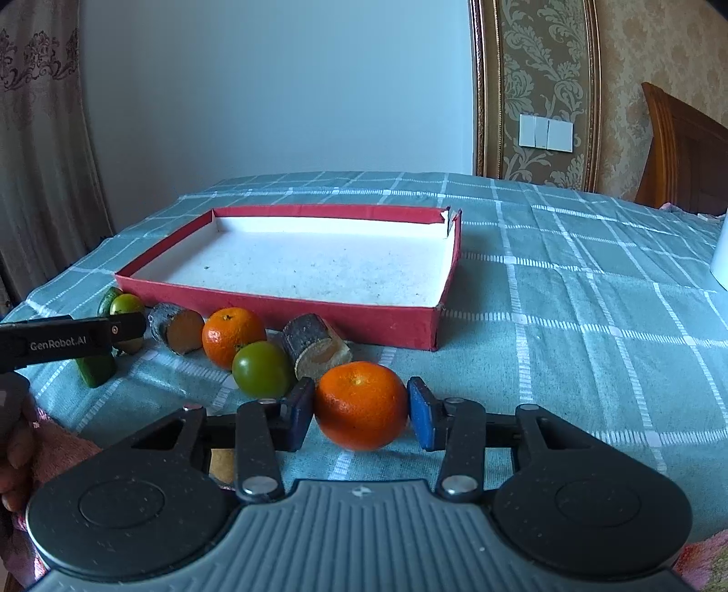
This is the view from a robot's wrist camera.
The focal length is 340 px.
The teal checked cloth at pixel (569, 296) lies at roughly 26 cm from the camera.
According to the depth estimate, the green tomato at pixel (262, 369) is 18 cm from the camera.
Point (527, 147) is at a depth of 76 cm.
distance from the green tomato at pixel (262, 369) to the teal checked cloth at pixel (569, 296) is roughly 26 cm
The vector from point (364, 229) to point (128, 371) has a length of 28 cm.
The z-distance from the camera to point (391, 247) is 35 cm.
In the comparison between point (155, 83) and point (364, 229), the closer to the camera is point (364, 229).
